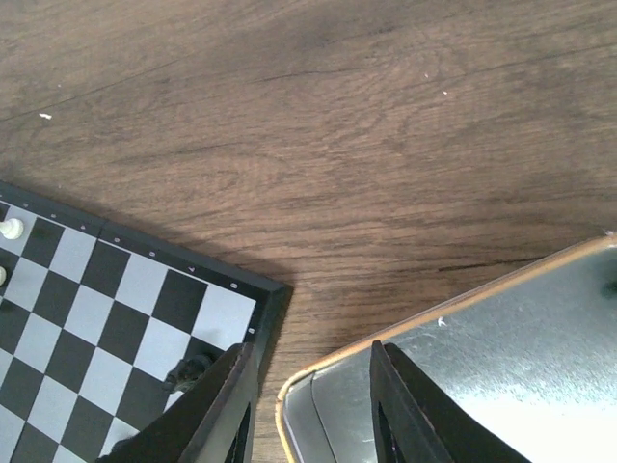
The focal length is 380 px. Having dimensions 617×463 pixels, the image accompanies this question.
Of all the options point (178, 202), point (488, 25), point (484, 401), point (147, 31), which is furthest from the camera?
point (147, 31)

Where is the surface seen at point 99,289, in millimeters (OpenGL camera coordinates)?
(-138, -39, -248)

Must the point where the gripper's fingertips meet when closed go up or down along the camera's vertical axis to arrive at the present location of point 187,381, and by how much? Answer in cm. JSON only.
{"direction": "down", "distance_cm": 4.6}

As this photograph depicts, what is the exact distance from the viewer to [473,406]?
0.600ft

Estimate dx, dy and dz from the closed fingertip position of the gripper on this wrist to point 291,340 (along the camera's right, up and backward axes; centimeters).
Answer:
(-1.0, -3.0, -12.5)

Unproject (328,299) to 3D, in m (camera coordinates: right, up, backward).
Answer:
(0.013, -0.039, -0.218)

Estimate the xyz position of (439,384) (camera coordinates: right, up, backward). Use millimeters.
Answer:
(67, -77, -189)

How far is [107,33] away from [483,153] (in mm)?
318

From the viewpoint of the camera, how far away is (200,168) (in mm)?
263

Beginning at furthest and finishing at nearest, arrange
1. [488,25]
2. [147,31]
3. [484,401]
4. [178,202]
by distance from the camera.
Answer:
1. [147,31]
2. [178,202]
3. [488,25]
4. [484,401]

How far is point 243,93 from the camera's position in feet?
0.867

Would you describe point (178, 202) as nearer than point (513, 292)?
No

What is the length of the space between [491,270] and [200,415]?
0.578ft

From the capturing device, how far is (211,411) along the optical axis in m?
0.063

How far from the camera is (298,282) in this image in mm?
226

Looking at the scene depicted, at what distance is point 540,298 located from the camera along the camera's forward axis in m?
0.183

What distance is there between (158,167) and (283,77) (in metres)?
0.111

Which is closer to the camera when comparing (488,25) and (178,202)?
(488,25)

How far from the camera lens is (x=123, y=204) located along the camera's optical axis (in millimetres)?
277

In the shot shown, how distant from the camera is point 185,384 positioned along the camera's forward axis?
20.2 cm

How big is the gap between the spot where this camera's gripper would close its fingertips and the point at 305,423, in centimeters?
10.8

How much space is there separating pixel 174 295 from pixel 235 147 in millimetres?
106

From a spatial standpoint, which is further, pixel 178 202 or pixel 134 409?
pixel 178 202

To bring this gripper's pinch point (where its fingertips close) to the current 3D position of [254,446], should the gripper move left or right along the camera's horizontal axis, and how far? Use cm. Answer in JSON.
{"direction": "left", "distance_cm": 3.1}

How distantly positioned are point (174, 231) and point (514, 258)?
0.209 m

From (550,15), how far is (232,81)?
20.1 cm

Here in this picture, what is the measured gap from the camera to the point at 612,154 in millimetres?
189
